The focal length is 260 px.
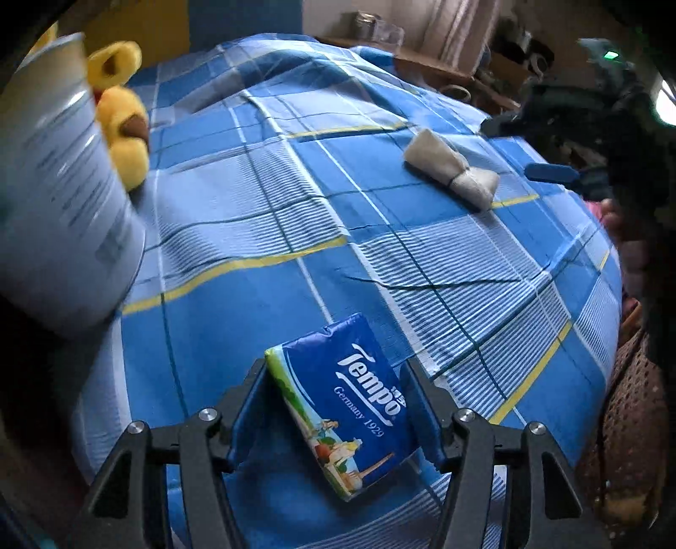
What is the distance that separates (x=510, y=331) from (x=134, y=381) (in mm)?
253

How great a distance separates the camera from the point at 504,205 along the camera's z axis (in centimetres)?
25.1

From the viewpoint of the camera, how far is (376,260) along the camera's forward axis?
0.18 metres

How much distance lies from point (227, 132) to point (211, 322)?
234mm

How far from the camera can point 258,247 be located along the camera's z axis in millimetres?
169

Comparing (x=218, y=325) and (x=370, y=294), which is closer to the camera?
(x=218, y=325)

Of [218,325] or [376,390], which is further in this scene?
[218,325]

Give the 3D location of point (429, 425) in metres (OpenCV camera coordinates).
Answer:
(0.032, 0.044, 0.077)

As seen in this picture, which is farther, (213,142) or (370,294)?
(213,142)

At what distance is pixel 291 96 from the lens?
1.003 feet

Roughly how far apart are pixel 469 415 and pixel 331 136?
0.29 meters

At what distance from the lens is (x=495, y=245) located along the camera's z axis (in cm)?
20.9

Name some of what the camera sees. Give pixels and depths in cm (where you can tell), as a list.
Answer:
- blue plaid bedspread (262, 211): 18.7 cm
- yellow plush toy (123, 131)
- pale cylindrical container (64, 190)
- dark band (451, 183)
- blue Tempo tissue pack (344, 406): 9.8 cm

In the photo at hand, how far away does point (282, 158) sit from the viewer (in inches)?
8.68

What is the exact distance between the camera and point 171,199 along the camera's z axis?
17.7 centimetres

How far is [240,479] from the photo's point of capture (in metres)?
0.10

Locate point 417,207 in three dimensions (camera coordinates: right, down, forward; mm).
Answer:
(73, -77, 214)

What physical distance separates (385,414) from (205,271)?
0.437ft
